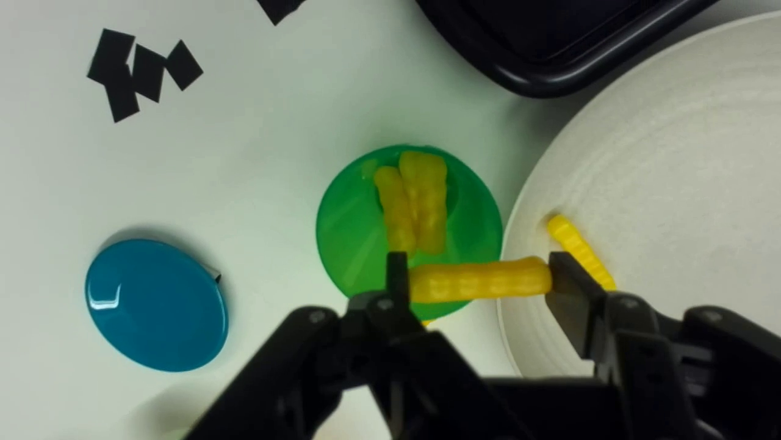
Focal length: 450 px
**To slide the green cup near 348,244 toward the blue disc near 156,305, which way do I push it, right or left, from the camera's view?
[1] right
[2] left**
[2] left

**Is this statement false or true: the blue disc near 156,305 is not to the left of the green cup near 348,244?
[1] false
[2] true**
[1] false

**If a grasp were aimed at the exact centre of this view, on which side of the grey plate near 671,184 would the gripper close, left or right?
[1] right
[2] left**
[2] left

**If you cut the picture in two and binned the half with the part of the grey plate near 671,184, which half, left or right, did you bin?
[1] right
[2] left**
[1] right

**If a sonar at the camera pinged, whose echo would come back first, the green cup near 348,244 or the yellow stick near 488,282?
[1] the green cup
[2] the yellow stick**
[2] the yellow stick

